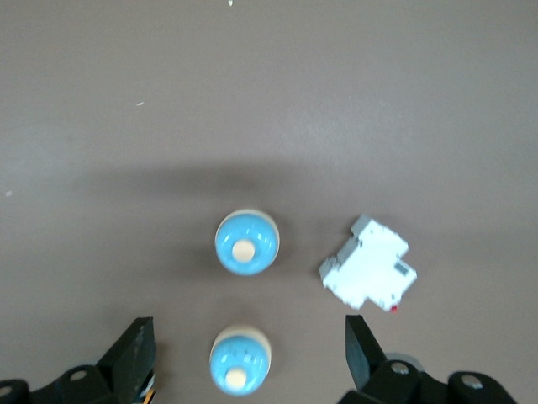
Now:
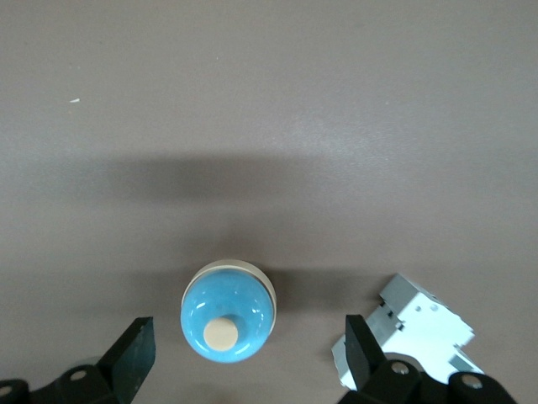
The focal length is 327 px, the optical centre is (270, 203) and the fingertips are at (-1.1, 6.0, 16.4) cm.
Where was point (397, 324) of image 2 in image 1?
[358, 244]
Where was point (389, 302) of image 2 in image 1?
[356, 232]
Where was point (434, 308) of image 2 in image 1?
[382, 230]
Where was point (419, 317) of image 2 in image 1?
[372, 237]
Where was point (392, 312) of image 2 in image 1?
[357, 238]
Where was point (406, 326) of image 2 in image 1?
[364, 243]
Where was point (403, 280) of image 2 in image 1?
[366, 217]
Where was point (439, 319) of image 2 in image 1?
[385, 237]
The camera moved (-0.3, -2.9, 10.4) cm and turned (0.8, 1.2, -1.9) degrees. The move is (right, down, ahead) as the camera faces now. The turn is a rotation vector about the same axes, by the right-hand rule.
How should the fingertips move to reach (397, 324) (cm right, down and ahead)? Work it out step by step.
Same point in image 1: (358, 244)
Lens distortion: small
Without the rotation = (358, 244) rotated by (-0.8, -1.2, 1.9) degrees = (349, 251)
Parallax in y = 251 - 324 = -73 px
Pixels from centre = 251 - 203 = 48 px
Depth = (focal length * move down - pixels from centre * move ahead) / parallax = (327 * (-2.9) - 48 * 10.4) / (-73) = (-948.3 - 499.2) / (-73) = -1447.5 / (-73) = 19.8 cm
Right of the camera ≈ 7.8 cm
Down from the camera ≈ 7.5 cm
Offset = (right, down, depth) - fingertips = (7.8, 7.5, 19.8) - (-1.1, 6.0, 16.4) = (8.9, 1.5, 3.4) cm
Would closing now pinch that exact spot? no
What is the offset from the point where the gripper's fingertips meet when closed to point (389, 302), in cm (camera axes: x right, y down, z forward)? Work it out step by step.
Same point in image 1: (356, 232)
Lens distortion: small
Without the rotation = (356, 232) rotated by (-0.8, -1.2, 1.9) degrees = (348, 239)
Parallax in y = 239 - 302 = -63 px
Pixels from centre = 239 - 203 = 36 px
Depth = (focal length * move down - pixels from centre * move ahead) / parallax = (327 * (-2.9) - 36 * 10.4) / (-63) = (-948.3 - 374.4) / (-63) = -1322.7 / (-63) = 21.0 cm
Right of the camera = (x - centre x) * depth / focal length = (389 - 270) * 21.0 / 327 = 7.6 cm
Down from the camera = (y - centre y) * depth / focal length = (302 - 203) * 21.0 / 327 = 6.4 cm
Offset = (right, down, depth) - fingertips = (7.6, 6.4, 21.0) - (-1.1, 6.0, 16.4) = (8.7, 0.4, 4.6) cm
Would closing now pinch that exact spot? no
